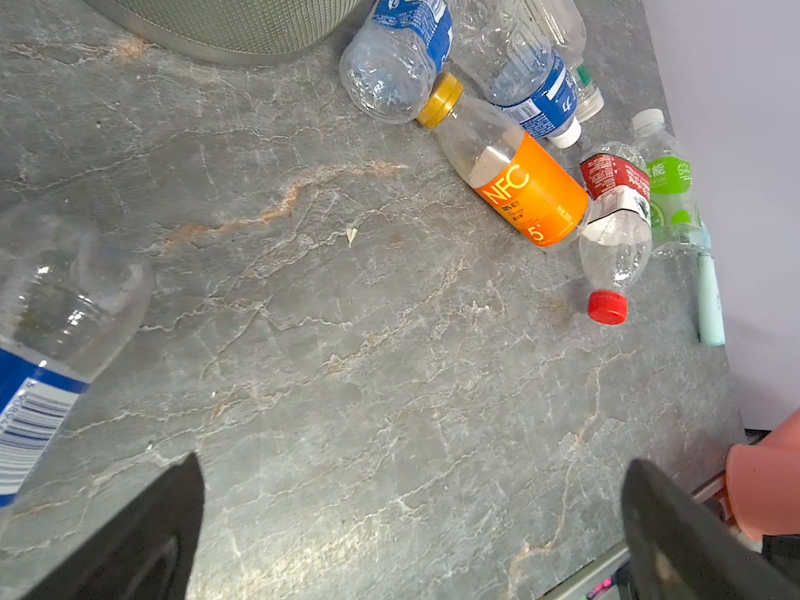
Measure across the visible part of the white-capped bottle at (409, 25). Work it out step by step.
True size ≈ 5.7 cm
Edges: (374, 5), (450, 48)
Size in the image = √((450 − 374)² + (48 − 5)²) = 87 px
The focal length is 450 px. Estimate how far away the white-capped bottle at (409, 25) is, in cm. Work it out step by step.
Distance = focal length × true size / size in the image = 450 × 5.7 / 87 = 29.5 cm
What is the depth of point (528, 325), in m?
0.384
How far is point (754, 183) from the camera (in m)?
0.658
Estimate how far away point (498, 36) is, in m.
0.342
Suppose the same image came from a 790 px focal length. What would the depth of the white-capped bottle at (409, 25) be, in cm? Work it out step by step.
Distance = focal length × true size / size in the image = 790 × 5.7 / 87 = 51.8 cm
